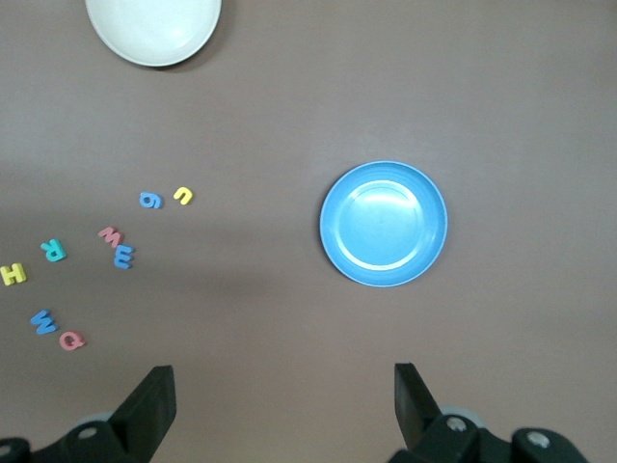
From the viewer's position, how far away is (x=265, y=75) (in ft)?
1.893

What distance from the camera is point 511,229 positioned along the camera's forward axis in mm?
599

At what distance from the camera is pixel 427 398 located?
118 mm

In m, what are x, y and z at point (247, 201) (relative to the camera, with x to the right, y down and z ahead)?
(-0.102, -0.051, 0.599)

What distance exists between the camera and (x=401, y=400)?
0.451 ft

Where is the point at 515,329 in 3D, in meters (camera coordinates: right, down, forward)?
(0.342, 0.161, 0.619)

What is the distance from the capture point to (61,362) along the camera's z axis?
2.080 feet

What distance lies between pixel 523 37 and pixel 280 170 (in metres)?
0.425

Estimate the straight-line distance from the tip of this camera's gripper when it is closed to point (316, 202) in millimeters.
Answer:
449

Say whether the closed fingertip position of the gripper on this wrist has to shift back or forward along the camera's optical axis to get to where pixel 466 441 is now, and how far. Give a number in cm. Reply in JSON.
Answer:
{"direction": "back", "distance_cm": 6.7}

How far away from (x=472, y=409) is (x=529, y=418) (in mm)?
100

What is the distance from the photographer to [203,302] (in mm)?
619

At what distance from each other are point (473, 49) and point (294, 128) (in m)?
0.301

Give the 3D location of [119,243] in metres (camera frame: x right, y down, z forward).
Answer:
(-0.312, 0.017, 0.605)

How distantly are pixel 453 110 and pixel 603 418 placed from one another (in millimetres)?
583

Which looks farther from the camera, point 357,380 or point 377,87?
point 357,380

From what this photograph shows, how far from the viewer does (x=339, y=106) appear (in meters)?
0.582

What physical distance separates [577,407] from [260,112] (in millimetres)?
727

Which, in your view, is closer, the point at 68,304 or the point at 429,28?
the point at 429,28

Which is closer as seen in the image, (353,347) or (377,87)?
(377,87)

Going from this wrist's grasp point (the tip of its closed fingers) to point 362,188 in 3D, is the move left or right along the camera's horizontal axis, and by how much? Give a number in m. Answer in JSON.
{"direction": "right", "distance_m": 0.093}

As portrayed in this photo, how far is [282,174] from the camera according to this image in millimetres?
594

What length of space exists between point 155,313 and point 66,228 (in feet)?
0.664

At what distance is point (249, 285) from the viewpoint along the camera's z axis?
615mm

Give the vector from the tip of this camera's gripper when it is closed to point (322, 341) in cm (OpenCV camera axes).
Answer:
(3.0, 12.3, 46.1)
